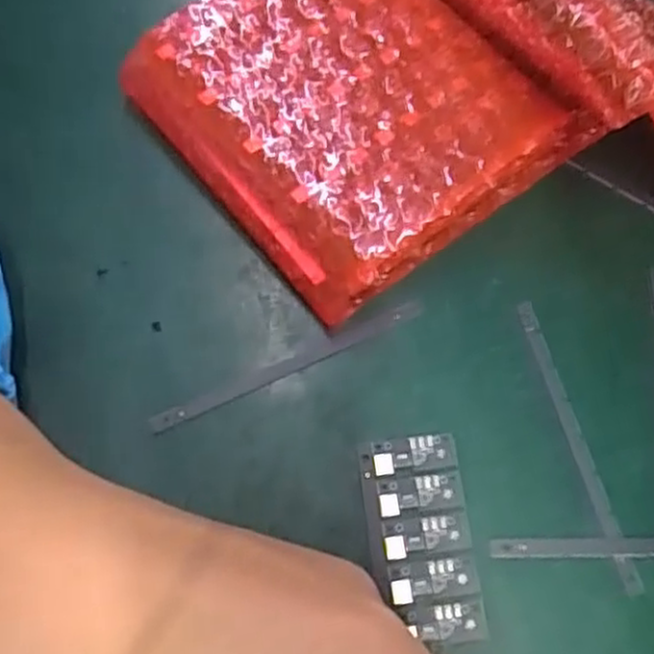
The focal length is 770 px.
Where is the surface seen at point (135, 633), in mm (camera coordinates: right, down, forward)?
(-36, 58, 151)

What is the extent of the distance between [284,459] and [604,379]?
107mm

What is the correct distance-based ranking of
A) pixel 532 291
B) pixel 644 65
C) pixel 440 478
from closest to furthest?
pixel 644 65, pixel 440 478, pixel 532 291

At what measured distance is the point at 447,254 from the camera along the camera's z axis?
0.26 metres

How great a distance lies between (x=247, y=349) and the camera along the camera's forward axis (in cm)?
25.1

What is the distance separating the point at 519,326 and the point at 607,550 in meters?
0.07

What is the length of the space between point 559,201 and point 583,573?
0.13 metres

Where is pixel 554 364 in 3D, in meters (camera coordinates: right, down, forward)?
(0.075, 0.012, 0.251)

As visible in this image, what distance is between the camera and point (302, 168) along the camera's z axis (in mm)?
247

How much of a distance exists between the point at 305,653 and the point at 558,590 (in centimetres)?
9.9

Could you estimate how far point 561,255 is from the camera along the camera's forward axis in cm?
26.5

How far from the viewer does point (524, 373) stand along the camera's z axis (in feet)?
0.82

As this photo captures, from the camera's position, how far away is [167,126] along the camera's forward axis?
26.9 cm

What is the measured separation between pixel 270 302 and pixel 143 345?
4.3 cm

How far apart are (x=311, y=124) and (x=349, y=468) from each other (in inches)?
4.42

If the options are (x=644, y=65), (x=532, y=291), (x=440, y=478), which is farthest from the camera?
(x=532, y=291)

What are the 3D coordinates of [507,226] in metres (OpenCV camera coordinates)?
(0.064, -0.036, 0.269)

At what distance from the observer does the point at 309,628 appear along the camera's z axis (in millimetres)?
160

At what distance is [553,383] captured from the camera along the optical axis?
248 millimetres

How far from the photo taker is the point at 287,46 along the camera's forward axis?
26.6 cm

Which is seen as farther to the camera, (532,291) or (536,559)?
(532,291)

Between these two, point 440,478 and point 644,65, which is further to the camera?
point 440,478
